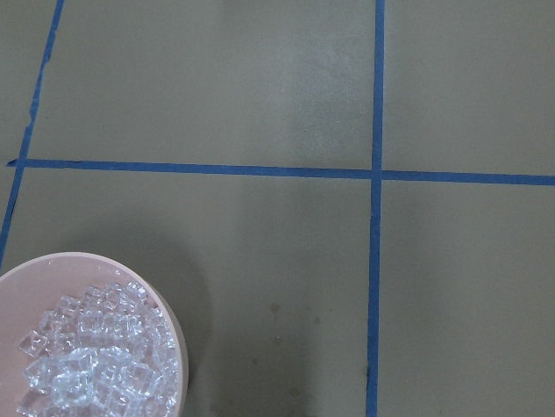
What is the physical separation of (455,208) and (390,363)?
165mm

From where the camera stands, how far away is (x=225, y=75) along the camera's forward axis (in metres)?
0.47

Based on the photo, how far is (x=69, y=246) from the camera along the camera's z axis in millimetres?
441

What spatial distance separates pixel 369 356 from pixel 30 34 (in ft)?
1.83

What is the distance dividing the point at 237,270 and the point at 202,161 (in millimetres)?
127

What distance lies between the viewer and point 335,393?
37.7 centimetres

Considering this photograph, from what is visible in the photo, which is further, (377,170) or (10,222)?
(10,222)

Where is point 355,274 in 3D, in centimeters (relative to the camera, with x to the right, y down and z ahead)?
(7.7, 6.5, 40.2)

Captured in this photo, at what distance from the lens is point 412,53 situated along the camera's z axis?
452 mm

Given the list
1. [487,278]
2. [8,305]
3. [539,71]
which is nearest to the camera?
[8,305]

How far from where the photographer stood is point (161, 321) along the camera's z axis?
0.37 metres

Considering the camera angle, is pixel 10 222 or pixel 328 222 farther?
pixel 10 222

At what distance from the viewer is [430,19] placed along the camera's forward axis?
1.510ft

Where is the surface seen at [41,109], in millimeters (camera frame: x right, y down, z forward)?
(-284, -119, 486)

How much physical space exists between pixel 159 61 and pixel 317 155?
22.5 cm

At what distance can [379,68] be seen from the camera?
17.80 inches

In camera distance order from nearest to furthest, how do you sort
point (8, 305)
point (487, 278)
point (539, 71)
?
point (8, 305), point (487, 278), point (539, 71)

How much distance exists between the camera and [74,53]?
1.641 ft

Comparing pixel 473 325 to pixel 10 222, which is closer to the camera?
pixel 473 325

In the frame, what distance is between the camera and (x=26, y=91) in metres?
0.49

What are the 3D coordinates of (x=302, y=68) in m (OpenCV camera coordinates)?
(0.028, -0.160, 0.462)

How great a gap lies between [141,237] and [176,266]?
0.05m

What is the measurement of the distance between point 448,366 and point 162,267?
29.4 cm
